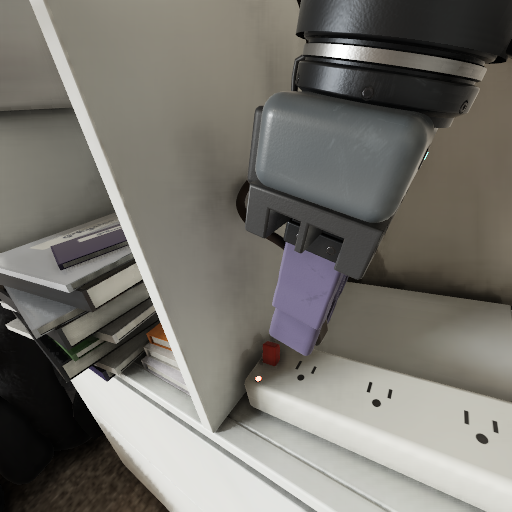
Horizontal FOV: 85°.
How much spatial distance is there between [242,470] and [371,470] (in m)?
0.090

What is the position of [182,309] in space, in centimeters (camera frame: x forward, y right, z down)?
(16.6, -4.4, 3.2)

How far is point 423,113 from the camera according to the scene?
0.278 ft

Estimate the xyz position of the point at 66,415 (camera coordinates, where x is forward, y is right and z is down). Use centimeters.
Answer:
(60.2, -41.3, 34.8)

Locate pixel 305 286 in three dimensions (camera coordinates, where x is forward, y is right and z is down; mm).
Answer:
(137, 25, 15)

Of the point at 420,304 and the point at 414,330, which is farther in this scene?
the point at 420,304

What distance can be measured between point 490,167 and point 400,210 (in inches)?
3.14

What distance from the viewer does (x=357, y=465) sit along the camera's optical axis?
0.541 feet

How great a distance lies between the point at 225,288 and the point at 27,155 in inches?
16.56

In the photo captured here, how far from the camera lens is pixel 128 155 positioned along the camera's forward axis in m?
0.132

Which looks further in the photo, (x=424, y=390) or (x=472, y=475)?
(x=424, y=390)

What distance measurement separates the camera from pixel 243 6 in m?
0.185

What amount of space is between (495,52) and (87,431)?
0.846 meters

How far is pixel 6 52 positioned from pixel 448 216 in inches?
16.24

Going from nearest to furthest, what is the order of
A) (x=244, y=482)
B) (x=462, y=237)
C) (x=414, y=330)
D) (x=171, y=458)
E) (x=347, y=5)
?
(x=347, y=5) → (x=244, y=482) → (x=414, y=330) → (x=462, y=237) → (x=171, y=458)

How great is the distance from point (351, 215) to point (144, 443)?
1.392 ft

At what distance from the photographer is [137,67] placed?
0.131 m

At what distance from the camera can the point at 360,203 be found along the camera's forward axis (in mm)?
81

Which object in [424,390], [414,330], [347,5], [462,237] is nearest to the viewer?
[347,5]

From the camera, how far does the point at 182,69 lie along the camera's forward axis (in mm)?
151

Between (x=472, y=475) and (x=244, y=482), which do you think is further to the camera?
(x=244, y=482)

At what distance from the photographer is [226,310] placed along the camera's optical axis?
0.198 meters

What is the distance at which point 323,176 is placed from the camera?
0.084m
